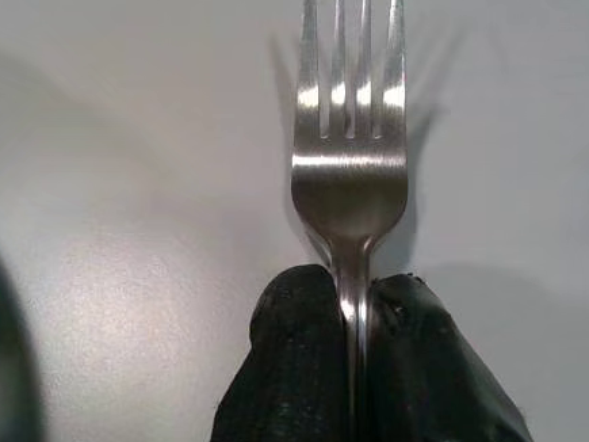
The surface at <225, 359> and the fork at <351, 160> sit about 4.4 cm from each other.
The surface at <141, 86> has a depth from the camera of 12.6 cm.
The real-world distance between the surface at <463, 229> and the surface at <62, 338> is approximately 8.1 cm.
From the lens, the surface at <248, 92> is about 12.5 cm away.
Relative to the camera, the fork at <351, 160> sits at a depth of 10.5 cm.
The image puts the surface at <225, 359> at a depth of 10.0 cm.
